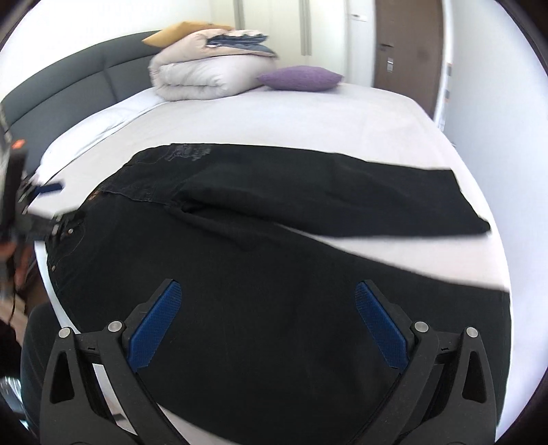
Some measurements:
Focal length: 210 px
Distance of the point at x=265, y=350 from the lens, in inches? 6.4 in.
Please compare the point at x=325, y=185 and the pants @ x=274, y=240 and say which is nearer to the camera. The pants @ x=274, y=240.
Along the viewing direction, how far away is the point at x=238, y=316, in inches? 7.3 in.
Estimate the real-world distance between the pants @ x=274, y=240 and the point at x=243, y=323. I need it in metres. 0.103 m.
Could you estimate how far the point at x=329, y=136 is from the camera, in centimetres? 45.1 cm.
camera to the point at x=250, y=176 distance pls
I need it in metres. 0.341 m.
